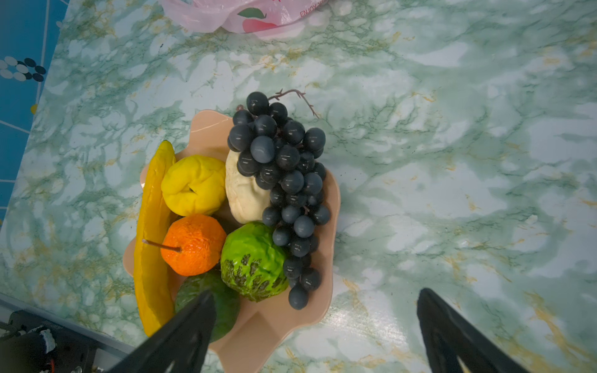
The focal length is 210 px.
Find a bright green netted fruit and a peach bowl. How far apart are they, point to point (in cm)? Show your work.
Bright green netted fruit: at (252, 260), depth ≈ 18.3 cm
Peach bowl: at (268, 320), depth ≈ 21.3 cm
Offset in the image plane ≈ 6.8 cm
Depth offset = 21.3 − 18.3 = 3.0 cm
Straight-line distance = √(offset in the image plane² + depth offset²) = √(6.8² + 3.0²) = 7.4 cm
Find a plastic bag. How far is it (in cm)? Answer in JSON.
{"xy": [243, 16], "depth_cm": 29.3}
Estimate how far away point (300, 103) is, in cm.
28.7
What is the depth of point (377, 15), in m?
0.28
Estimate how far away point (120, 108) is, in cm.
37.9
